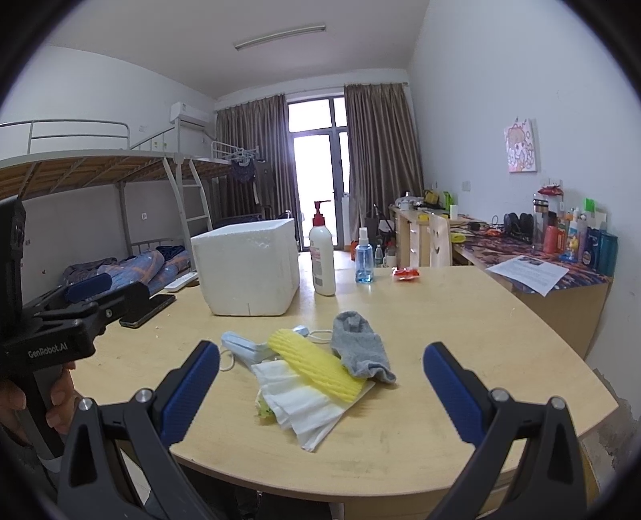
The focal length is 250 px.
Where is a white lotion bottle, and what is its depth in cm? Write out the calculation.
Pixel: (321, 246)
Endpoints: (318, 201), (324, 295)
Size in the image = sqrt((324 - 318)^2 + (295 - 201)^2) = 94 px
Real size ≈ 19.5 cm
Distance = focal length * real size / size in the image = 250 * 19.5 / 94 = 51.9 cm
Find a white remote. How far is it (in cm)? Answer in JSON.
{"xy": [190, 277], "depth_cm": 67.4}
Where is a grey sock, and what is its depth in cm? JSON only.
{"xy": [357, 343], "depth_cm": 33.3}
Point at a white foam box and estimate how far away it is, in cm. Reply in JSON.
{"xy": [245, 264], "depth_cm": 41.6}
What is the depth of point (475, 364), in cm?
25.9
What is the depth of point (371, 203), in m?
3.530
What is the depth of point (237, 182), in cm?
378.9
